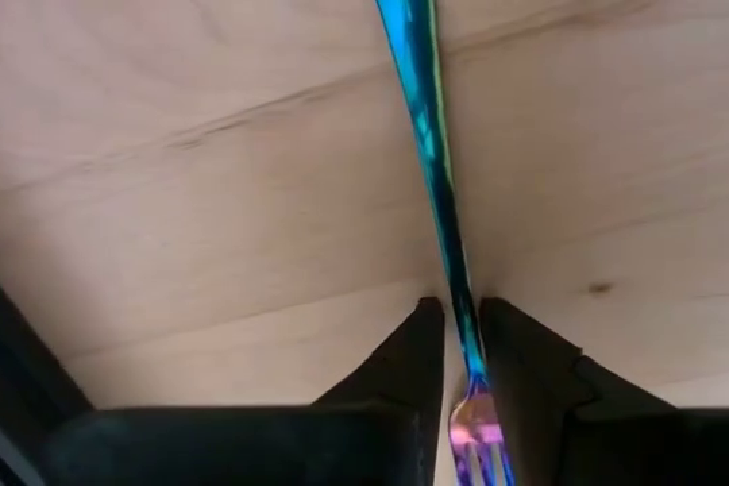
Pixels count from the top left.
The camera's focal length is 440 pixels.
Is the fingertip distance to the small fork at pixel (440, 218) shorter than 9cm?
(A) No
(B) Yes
B
